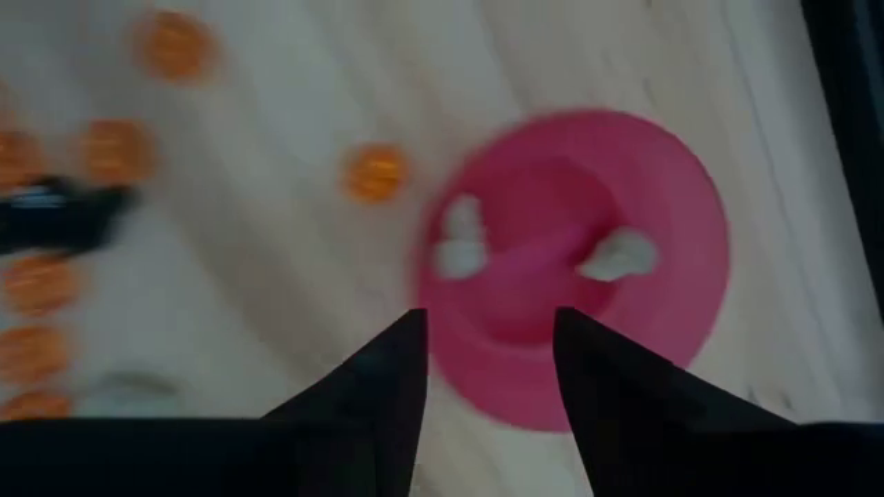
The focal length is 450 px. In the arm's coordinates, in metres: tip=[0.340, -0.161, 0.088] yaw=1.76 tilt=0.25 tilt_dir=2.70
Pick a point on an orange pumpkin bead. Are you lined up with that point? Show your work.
Orange pumpkin bead: at (32, 344)
Where the gripper would land: (448, 270)
Gap right in the image ≈ -0.160 m
Gap up in the image ≈ -0.029 m
Image right, in the arm's axes = (cos(yaw), sin(yaw)) = (cos(1.76), sin(1.76)) = (-0.188, 0.982)
Image up, in the arm's axes = (-sin(yaw), cos(yaw)) = (-0.982, -0.188)
Move = gap right × image right + gap up × image up = -0.160 × (-0.188, 0.982) + (-0.029) × (-0.982, -0.188) = (0.059, -0.152) m
Target = tip + move = (0.340, -0.161) + (0.059, -0.152) = (0.399, -0.313) m
Distance to move = √(0.059² + (-0.152)²) = 0.163 m
Lined up (within 0.02 m)? 0.163 ≥ 0.02, so no
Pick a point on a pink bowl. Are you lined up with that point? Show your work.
Pink bowl: at (587, 171)
Where the gripper would land: (448, 270)
Gap right in the image ≈ 0.060 m
Gap up in the image ≈ 0.039 m
Image right, in the arm's axes = (cos(yaw), sin(yaw)) = (cos(1.76), sin(1.76)) = (-0.188, 0.982)
Image up, in the arm's axes = (-sin(yaw), cos(yaw)) = (-0.982, -0.188)
Move = gap right × image right + gap up × image up = 0.060 × (-0.188, 0.982) + 0.039 × (-0.982, -0.188) = (-0.050, 0.052) m
Target = tip + move = (0.340, -0.161) + (-0.050, 0.052) = (0.290, -0.109) m
Distance to move = √((-0.050)² + 0.052²) = 0.072 m
Lined up (within 0.02 m)? 0.072 ≥ 0.02, so no
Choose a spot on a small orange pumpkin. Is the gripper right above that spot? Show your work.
Small orange pumpkin: at (176, 46)
Where the gripper would land: (448, 270)
Gap right in the image ≈ -0.098 m
Gap up in the image ≈ 0.083 m
Image right, in the arm's axes = (cos(yaw), sin(yaw)) = (cos(1.76), sin(1.76)) = (-0.188, 0.982)
Image up, in the arm's axes = (-sin(yaw), cos(yaw)) = (-0.982, -0.188)
Move = gap right × image right + gap up × image up = -0.098 × (-0.188, 0.982) + 0.083 × (-0.982, -0.188) = (-0.063, -0.112) m
Target = tip + move = (0.340, -0.161) + (-0.063, -0.112) = (0.277, -0.273) m
Distance to move = √((-0.063)² + (-0.112)²) = 0.129 m
Lined up (within 0.02 m)? 0.129 ≥ 0.02, so no
